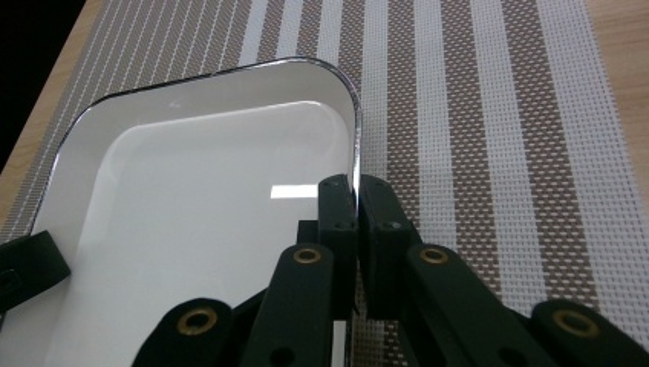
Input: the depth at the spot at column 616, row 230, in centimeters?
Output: 9.2
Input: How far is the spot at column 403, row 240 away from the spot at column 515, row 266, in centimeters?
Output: 4.7
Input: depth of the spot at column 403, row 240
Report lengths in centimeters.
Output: 7.2
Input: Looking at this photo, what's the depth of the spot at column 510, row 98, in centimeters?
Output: 11.6
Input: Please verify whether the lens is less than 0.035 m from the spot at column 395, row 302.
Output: no
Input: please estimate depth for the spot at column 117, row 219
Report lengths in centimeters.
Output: 15.6
